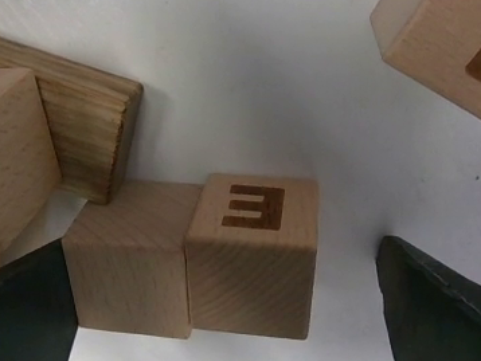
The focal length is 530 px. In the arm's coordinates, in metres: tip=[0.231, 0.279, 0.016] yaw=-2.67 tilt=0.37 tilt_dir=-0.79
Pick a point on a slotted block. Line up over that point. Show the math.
Slotted block: pixel (254, 230)
Spot straight below the gripper: (232, 246)
Offset right in the picture ≈ 0.008 m
Offset up in the picture ≈ 0.018 m
Picture right, in the arm's axes = (cos(yaw), sin(yaw)) = (cos(-2.67), sin(-2.67)) = (-0.891, -0.454)
Picture up, in the arm's axes = (-sin(yaw), cos(yaw)) = (0.454, -0.891)
Move = offset right * picture right + offset up * picture up = 0.008 * (-0.891, -0.454) + 0.018 * (0.454, -0.891) = (0.001, -0.020) m
New position = tip + move = (0.231, 0.279) + (0.001, -0.020) = (0.232, 0.259) m
Distance to move = sqrt(0.001^2 + (-0.020)^2) = 0.02002 m
Already lined up (within 0.02 m)? 0.02002 >= 0.02, so no
